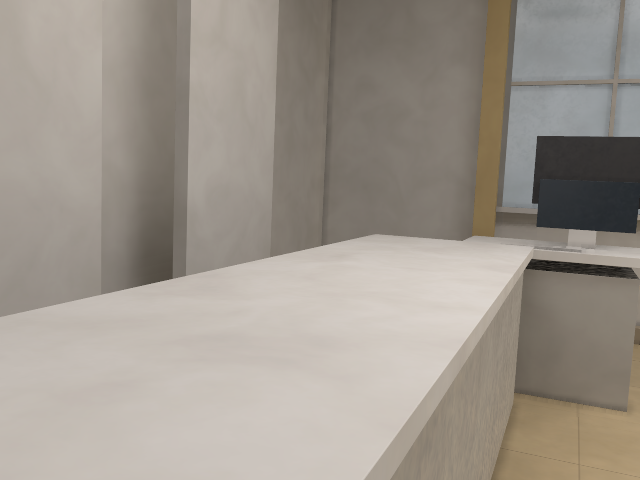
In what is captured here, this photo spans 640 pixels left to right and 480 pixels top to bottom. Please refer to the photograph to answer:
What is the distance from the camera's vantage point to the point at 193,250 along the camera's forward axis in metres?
2.85

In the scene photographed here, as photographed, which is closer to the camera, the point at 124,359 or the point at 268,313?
the point at 124,359

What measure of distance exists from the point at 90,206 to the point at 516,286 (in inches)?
71.58

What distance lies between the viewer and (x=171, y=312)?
4.125 feet

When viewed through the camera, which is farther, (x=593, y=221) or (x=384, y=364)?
(x=593, y=221)

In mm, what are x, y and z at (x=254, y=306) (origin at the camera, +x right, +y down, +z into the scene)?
(-150, 153, 1349)

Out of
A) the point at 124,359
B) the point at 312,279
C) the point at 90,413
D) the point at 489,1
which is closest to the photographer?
the point at 90,413

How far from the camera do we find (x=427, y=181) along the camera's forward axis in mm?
4956

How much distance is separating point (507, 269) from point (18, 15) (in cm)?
185.7

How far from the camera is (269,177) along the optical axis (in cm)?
350.0

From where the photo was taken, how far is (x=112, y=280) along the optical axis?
2953 millimetres

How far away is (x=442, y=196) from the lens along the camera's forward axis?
193.51 inches

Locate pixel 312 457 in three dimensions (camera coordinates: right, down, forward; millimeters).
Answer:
(-8, 233, 631)

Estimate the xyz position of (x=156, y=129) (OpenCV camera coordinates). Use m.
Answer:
(-0.881, -0.596, 3.168)

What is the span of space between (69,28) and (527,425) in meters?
2.55

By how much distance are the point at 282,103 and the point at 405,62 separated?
120.4 centimetres

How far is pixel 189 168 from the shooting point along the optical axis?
2.77m

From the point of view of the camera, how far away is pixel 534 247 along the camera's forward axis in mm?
3099

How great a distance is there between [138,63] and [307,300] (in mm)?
2082

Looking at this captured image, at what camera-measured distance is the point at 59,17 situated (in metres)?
2.02

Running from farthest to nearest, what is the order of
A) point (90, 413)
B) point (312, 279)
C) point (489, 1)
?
point (489, 1), point (312, 279), point (90, 413)

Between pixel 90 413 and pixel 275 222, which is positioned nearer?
pixel 90 413

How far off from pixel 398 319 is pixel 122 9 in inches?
92.22
